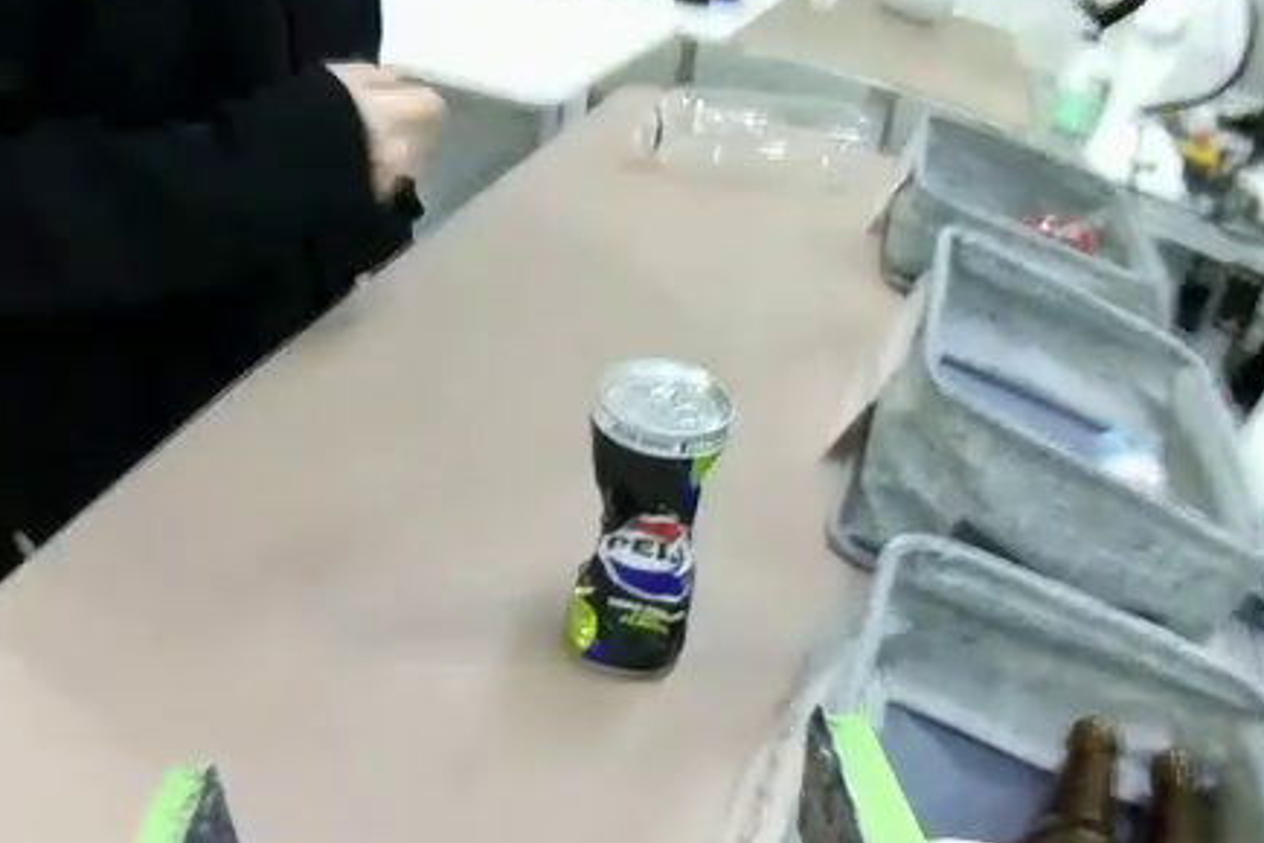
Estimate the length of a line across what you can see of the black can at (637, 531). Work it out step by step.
Actual size ≈ 13.3 cm
Edge pixels: (609, 665), (674, 361)
Apparent size = sqrt((674 - 609)^2 + (665 - 361)^2) = 311 px
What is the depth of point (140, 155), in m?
0.49
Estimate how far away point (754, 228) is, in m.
0.86
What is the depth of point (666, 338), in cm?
68.8
